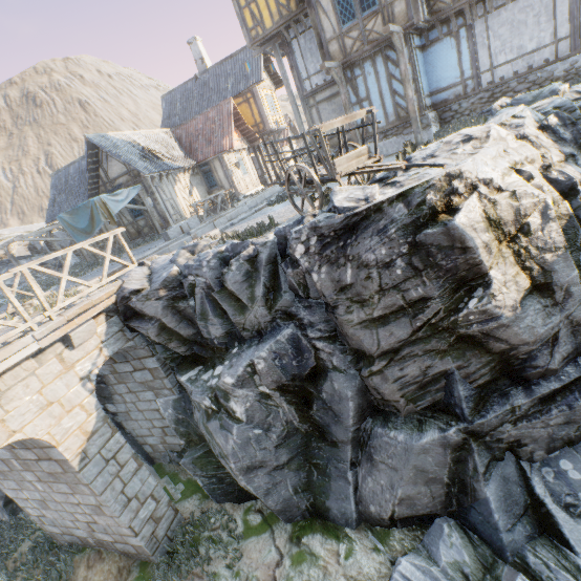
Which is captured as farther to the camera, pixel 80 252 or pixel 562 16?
pixel 80 252

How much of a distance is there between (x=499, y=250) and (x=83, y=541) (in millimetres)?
12282

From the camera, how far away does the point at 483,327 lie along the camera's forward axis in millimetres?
5863

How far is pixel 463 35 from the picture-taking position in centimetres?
1336

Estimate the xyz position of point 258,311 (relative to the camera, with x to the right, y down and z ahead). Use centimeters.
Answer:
(-66, 47, 698)

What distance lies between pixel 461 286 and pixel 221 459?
21.7 feet

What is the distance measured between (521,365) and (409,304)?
108 inches

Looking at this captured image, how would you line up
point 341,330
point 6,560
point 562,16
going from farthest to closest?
point 562,16 → point 6,560 → point 341,330

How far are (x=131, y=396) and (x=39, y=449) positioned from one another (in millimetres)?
3460

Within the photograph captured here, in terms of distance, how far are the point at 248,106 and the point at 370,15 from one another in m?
15.2

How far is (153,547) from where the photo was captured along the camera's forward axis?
313 inches

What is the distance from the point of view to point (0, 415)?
5994 millimetres

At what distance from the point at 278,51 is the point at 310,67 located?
2081 mm

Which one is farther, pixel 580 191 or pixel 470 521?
pixel 470 521

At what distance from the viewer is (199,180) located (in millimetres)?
24277

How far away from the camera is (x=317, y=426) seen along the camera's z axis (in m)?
7.28

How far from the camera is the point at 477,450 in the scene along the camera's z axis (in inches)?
253

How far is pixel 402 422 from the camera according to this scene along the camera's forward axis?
6.68 meters

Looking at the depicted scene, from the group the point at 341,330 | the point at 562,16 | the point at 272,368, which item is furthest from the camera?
the point at 562,16

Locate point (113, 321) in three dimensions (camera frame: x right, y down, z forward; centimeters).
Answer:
(-438, 79, 839)

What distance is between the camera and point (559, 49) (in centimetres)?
1216

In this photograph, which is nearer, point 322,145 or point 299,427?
point 322,145

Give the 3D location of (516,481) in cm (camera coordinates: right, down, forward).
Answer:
(462, 393, 660)
